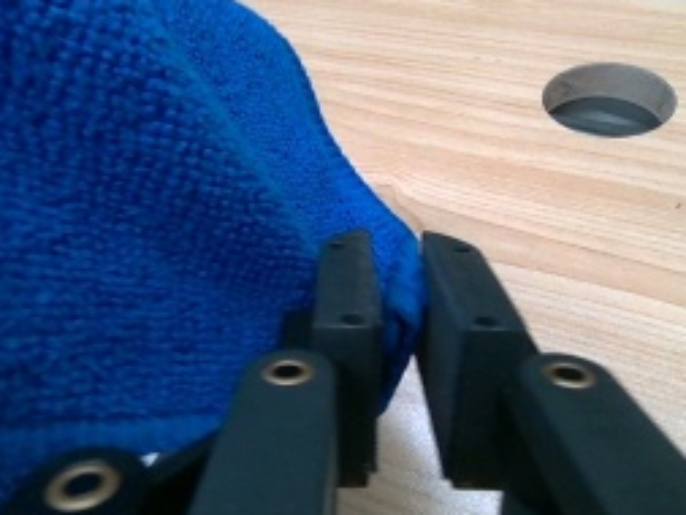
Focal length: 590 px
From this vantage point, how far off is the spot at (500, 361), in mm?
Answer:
76 millimeters.
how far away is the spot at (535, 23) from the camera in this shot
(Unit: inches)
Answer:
11.0 inches.
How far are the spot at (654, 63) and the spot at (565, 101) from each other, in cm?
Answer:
4.2 centimeters.
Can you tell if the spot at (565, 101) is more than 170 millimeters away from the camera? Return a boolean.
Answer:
True
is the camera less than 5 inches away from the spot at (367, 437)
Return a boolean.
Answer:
True
